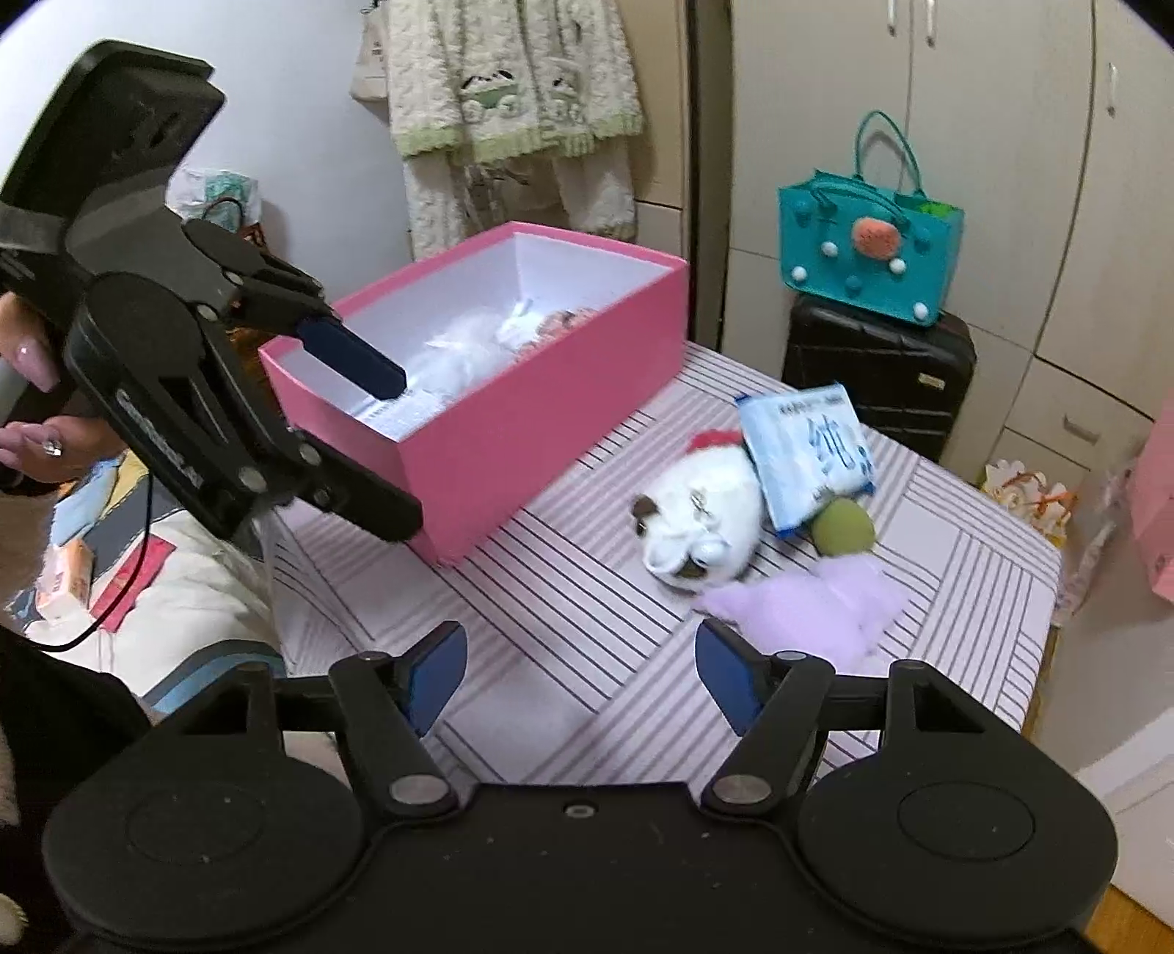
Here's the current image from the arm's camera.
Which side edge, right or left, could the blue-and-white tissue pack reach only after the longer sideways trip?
Left

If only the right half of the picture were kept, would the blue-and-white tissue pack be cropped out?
No

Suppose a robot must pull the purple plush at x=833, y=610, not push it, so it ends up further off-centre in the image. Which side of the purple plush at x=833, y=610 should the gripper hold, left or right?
Right

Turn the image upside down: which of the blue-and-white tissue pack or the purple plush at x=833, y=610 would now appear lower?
The blue-and-white tissue pack

